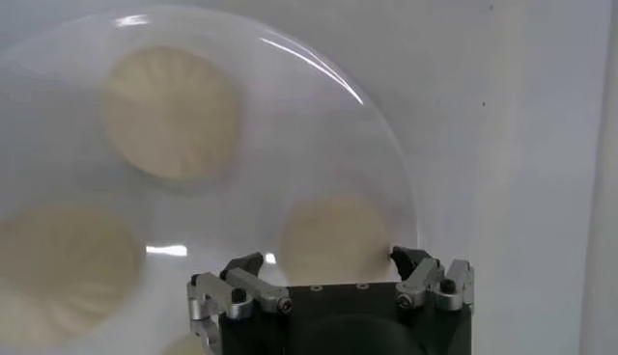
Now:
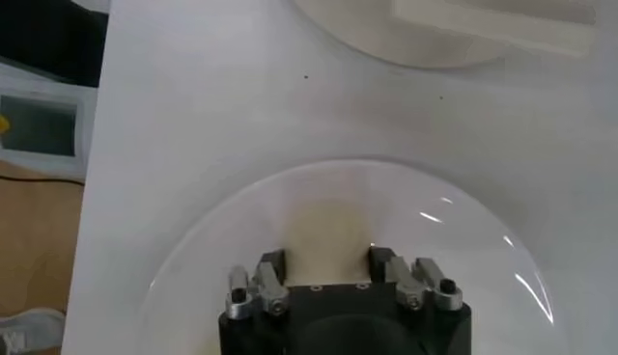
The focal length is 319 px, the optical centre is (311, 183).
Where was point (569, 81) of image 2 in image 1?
out of view
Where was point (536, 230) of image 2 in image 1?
[403, 120]
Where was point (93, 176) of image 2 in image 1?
out of view
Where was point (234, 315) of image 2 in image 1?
on the gripper
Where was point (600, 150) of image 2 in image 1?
[459, 52]
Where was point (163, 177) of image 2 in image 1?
out of view
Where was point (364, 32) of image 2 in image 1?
out of view
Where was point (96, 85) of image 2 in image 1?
out of view
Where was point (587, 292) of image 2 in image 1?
[446, 181]
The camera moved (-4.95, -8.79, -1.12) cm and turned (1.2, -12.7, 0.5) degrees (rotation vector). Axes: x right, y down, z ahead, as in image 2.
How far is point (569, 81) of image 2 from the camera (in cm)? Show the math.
Match in image 1: out of view, so can't triangulate
Depth: about 26.6 cm
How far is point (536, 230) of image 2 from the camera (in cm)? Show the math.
Match in image 1: (403, 120)
Lens distortion: small
Without the rotation = (403, 120) rotated by (-1.2, 12.7, -0.5) degrees = (485, 120)
Shift in y = 120 - 230 = -110 px
Pixels from centre = 120 - 183 = -63 px
Depth = (focal length * move down - pixels from centre * move ahead) / shift = (319 * (-8.79) - (-63) * (-1.12)) / (-110) = (-2804.01 - 70.56) / (-110) = -2874.57 / (-110) = 26.1 cm
